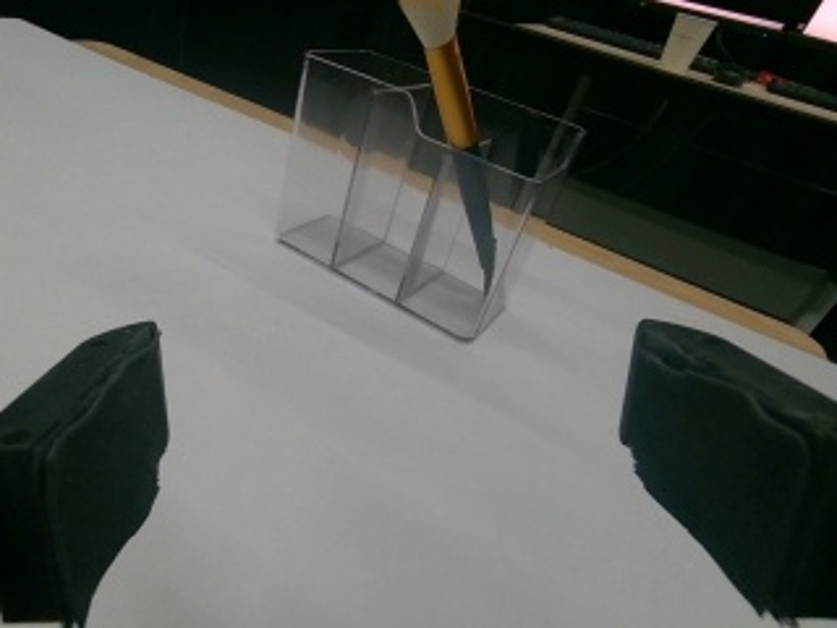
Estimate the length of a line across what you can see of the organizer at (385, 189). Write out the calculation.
Actual size ≈ 12.5 cm
Edge pixels: (292, 149), (528, 236)
Size in the image = sqrt((528 - 292)^2 + (236 - 149)^2) = 252 px
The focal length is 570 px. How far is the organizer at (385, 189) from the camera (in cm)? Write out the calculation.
Depth = focal length * actual size / size in the image = 570 * 12.5 / 252 = 28.3 cm
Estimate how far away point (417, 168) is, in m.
0.256
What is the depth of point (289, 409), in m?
0.216
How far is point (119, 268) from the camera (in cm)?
26.7
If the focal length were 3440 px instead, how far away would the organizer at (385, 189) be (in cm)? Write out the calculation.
Depth = focal length * actual size / size in the image = 3440 * 12.5 / 252 = 170.6 cm
